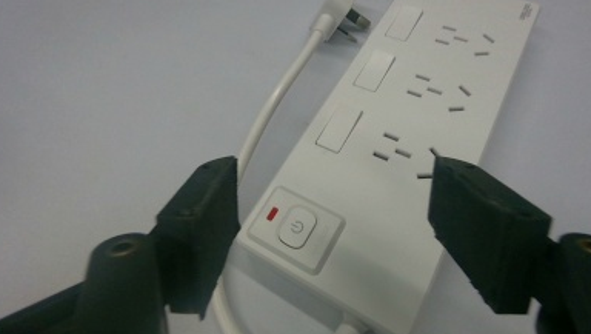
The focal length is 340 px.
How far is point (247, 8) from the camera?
275 mm

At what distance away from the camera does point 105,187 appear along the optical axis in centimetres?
21.0

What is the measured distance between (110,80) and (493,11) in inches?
10.67

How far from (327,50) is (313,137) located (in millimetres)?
95

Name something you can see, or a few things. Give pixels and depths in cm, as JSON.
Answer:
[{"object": "power strip", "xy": [433, 120], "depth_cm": 17.1}, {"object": "power button", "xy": [299, 230], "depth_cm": 15.2}]

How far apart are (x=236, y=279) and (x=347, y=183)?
74 mm

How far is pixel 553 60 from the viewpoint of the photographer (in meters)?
0.21

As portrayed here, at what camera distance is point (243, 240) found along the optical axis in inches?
6.13

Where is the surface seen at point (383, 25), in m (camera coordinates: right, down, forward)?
(0.056, -0.090, 0.208)

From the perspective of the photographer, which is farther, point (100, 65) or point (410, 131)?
point (100, 65)

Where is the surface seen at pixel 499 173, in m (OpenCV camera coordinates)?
(0.111, 0.003, 0.178)

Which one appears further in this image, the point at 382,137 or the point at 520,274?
the point at 382,137

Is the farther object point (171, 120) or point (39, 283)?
point (171, 120)

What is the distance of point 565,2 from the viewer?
230mm

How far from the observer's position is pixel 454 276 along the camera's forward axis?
158 mm

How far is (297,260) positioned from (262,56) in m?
0.16

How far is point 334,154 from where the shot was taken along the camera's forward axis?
170mm

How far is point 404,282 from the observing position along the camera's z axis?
0.448 ft
